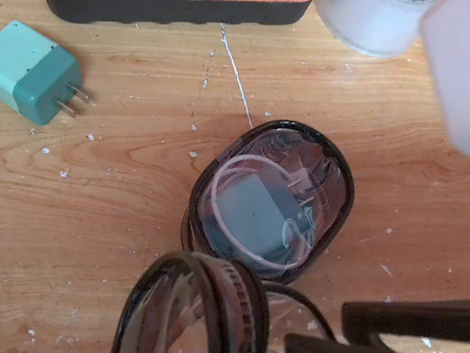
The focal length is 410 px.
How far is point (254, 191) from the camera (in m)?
0.228
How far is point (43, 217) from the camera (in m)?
0.232
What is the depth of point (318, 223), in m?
0.230
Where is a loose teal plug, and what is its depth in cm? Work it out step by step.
Position in the image: (24, 70)
Edges: (4, 103), (49, 39)
Size in pixels = √((49 - 4)² + (103 - 39)²) = 78 px
Actual size ≈ 4.4 cm
Depth = focal length × actual size / size in pixels = 410 × 4.4 / 78 = 23.1 cm
